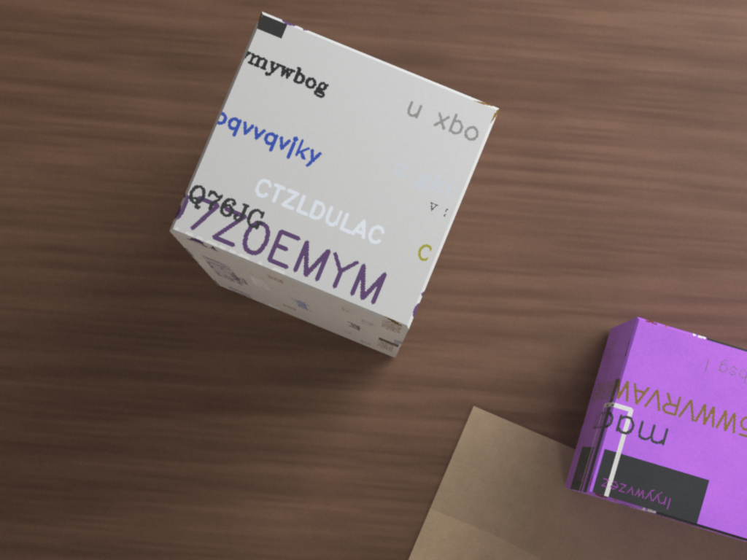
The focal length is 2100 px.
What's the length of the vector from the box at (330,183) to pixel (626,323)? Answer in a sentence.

My estimate is 19 centimeters.

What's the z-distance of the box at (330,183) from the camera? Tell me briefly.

Looks like 59 centimeters.

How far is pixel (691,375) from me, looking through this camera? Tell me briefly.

About 72 centimeters from the camera.

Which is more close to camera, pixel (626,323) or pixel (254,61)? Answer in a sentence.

Pixel (254,61) is closest.

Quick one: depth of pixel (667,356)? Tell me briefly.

Roughly 72 centimeters.

